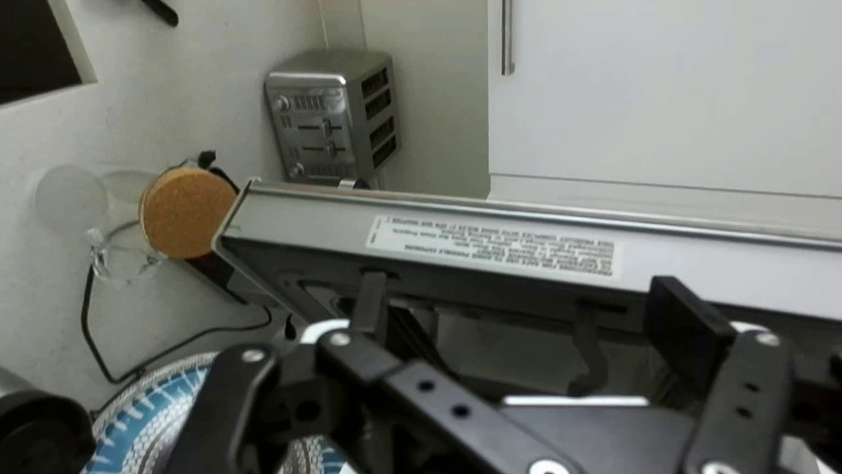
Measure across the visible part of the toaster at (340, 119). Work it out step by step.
Physical size ~ 29.8 cm
Edges: (272, 125), (399, 114)
Size in the image = sqrt((399 - 272)**2 + (125 - 114)**2) = 127 px
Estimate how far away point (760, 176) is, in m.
0.750
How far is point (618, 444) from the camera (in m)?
0.086
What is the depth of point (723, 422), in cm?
8.1
